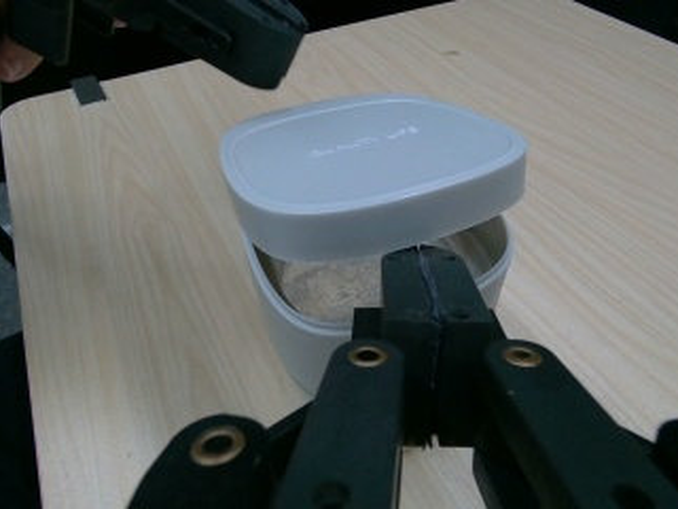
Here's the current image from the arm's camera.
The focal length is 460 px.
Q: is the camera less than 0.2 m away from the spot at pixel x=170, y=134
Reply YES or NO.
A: NO
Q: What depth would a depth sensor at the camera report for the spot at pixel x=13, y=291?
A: 1.149 m
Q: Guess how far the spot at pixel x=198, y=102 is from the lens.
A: 0.388 m
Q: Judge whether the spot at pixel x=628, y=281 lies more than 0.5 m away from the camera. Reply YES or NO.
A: NO
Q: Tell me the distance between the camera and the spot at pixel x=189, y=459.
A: 0.056 m
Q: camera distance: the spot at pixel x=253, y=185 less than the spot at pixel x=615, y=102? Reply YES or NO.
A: YES
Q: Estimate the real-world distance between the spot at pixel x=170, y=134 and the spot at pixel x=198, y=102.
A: 0.047 m
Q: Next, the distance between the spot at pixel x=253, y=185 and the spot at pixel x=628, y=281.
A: 0.226 m
